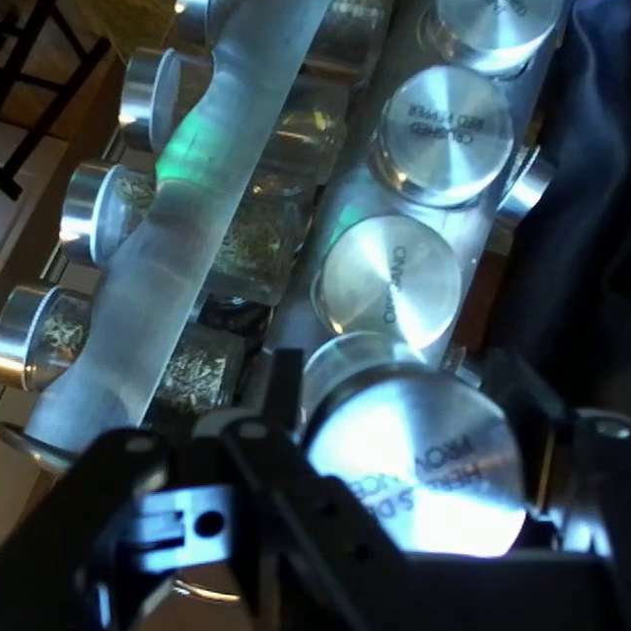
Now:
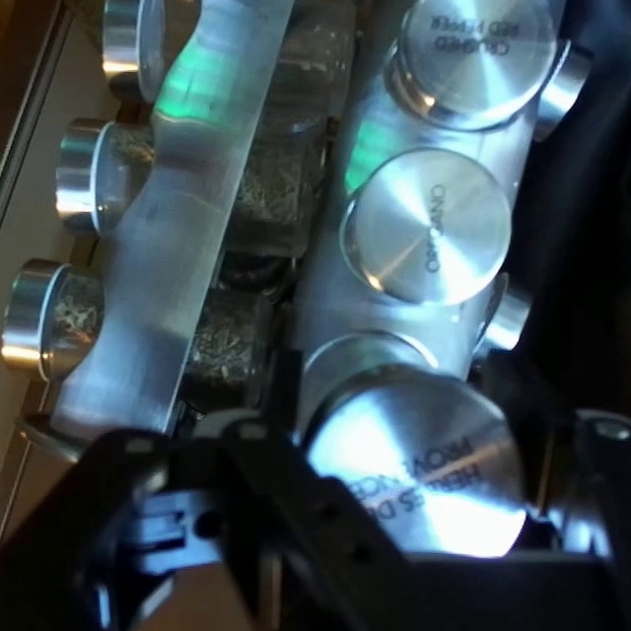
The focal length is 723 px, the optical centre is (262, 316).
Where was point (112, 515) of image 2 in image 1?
on the gripper
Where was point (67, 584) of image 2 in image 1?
on the gripper
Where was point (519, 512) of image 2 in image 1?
moved
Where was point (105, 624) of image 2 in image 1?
on the gripper
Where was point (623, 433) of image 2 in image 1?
on the gripper
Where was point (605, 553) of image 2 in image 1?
on the gripper
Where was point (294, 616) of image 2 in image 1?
on the gripper
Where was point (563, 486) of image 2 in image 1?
on the gripper
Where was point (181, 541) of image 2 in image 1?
on the gripper
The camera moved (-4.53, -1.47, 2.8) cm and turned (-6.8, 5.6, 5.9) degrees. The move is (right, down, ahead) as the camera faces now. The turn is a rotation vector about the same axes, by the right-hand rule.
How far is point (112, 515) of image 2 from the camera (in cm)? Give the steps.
Match in image 1: it moves with the camera, so can't triangulate
Depth by eye ~ 10.1 cm
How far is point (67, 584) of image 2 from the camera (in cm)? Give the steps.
Match in image 1: it moves with the camera, so can't triangulate
Depth by eye ~ 8.8 cm
